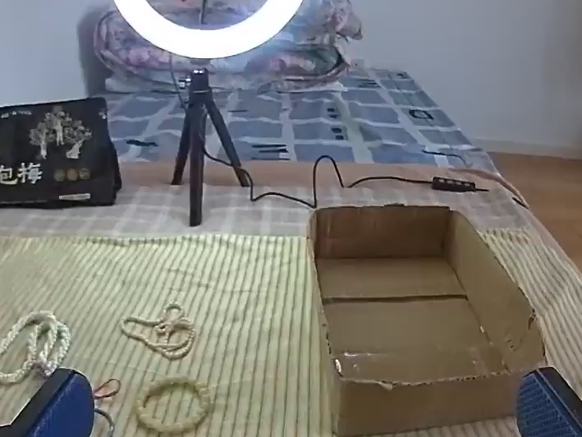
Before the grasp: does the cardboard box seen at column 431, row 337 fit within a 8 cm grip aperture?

No.

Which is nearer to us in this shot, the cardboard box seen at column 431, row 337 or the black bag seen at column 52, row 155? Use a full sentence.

In the depth comparison of the cardboard box seen at column 431, row 337 and the black bag seen at column 52, row 155, the closer one is the cardboard box.

